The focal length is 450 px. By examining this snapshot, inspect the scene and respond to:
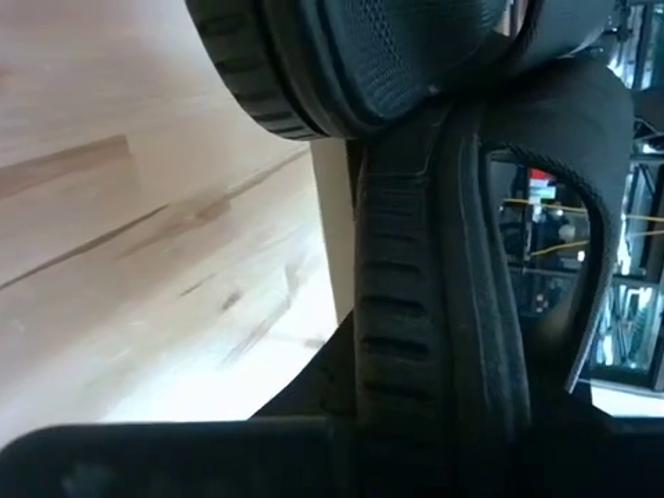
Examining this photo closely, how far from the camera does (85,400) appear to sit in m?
0.236

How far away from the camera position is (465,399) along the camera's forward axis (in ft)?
0.208

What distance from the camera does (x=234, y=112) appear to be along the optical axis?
12.36 inches

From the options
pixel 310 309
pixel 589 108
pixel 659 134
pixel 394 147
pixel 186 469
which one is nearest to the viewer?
pixel 186 469

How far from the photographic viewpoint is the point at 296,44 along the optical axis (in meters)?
0.079

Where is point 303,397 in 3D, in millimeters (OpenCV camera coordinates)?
(-4, 21, 65)

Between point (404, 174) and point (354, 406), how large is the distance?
4.4 centimetres

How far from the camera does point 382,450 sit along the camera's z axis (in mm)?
62

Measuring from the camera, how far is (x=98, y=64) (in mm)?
223

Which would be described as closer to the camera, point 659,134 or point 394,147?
point 394,147

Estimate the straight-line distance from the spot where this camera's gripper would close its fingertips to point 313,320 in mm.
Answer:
346

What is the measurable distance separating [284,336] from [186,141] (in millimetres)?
195

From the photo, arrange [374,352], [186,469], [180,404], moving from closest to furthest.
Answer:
[186,469] < [374,352] < [180,404]

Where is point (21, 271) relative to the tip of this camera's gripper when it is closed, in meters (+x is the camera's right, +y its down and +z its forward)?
(-0.152, -0.008, 0.094)

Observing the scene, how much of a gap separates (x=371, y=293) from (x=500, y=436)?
2.8cm

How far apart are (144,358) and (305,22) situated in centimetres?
23.9

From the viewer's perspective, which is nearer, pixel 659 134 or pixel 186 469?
pixel 186 469

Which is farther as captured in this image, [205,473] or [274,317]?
[274,317]

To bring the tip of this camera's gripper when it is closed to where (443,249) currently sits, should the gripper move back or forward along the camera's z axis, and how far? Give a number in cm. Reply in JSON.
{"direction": "back", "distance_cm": 3.3}

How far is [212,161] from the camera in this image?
0.983 ft

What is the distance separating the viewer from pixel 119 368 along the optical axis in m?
0.252

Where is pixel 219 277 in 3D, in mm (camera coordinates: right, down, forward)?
(-77, 19, 317)

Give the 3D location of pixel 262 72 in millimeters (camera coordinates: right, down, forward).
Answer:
(-13, -33, 85)

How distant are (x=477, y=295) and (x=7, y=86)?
208 millimetres

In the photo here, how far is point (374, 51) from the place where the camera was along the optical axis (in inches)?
3.39

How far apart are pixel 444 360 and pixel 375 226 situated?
0.087 ft

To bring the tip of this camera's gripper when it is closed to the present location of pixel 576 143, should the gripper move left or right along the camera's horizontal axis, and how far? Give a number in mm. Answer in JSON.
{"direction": "right", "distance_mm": 39}
